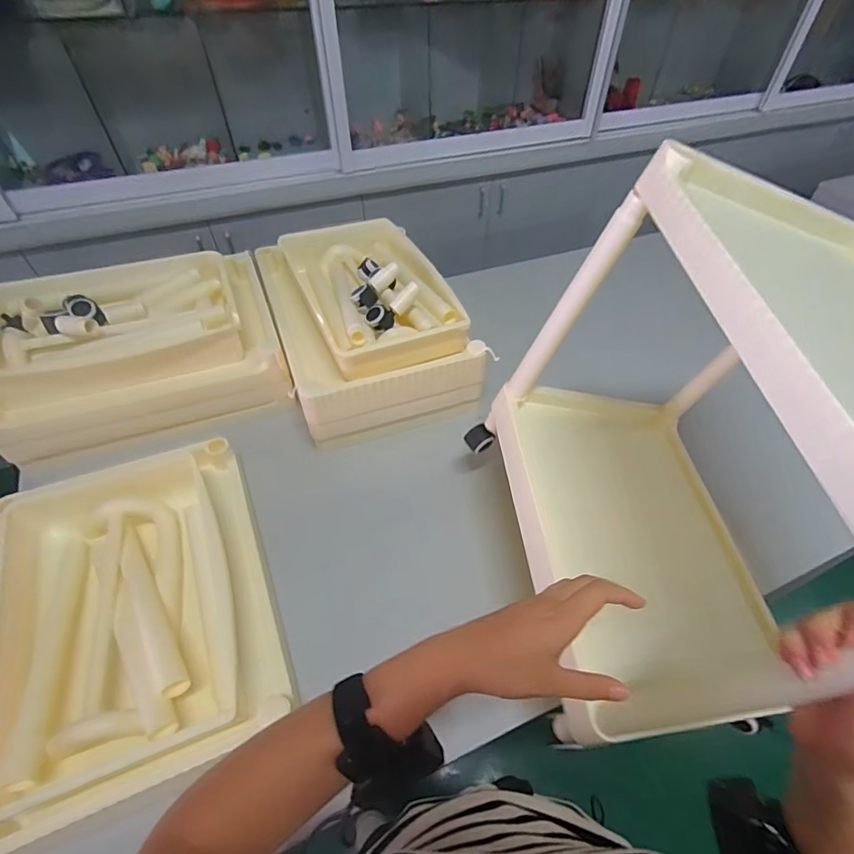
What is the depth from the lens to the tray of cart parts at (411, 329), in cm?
88.1
